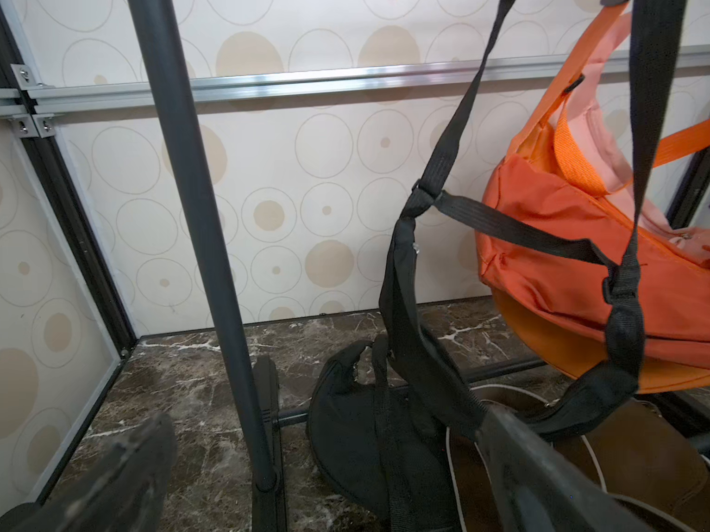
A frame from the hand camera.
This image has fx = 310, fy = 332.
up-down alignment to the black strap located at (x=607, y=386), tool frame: down 11.4 centimetres
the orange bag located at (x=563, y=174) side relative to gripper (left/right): right
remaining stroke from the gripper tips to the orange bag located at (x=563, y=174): 26.0 centimetres
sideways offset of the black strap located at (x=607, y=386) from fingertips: right 22.3 centimetres
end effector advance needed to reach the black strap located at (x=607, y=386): 11.6 centimetres
